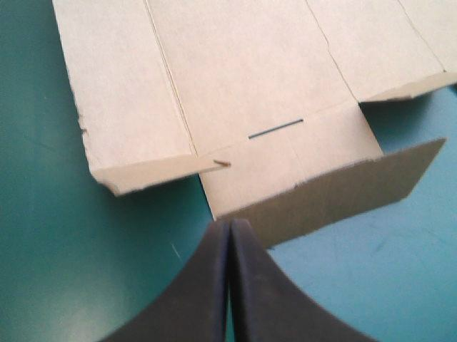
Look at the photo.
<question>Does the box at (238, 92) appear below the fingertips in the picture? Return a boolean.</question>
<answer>False.</answer>
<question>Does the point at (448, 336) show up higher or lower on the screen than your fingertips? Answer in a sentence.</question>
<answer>The point at (448, 336) is lower in the photo.</answer>
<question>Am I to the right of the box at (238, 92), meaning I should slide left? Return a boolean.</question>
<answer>false</answer>
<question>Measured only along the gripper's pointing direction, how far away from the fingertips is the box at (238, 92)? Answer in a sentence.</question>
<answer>The remaining forward travel before the fingers are even with the box at (238, 92) is 26.4 centimeters.</answer>
